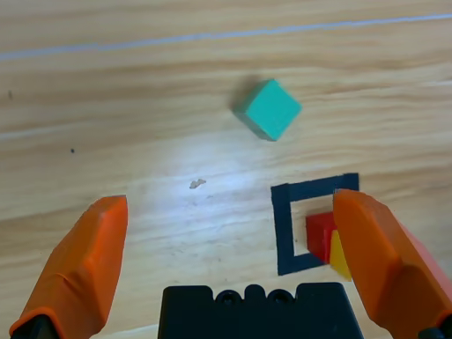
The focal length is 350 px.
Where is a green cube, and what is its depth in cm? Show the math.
Pixel: (270, 107)
Edges: (252, 92), (289, 123)
Span in the image = sqrt((289 - 252)^2 + (123 - 92)^2) = 48 px
Real span ≈ 4.4 cm
Depth = focal length * real span / span in the image = 350 * 4.4 / 48 = 32.1 cm
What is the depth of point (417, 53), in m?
0.366
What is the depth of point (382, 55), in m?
0.360
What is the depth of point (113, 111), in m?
0.322
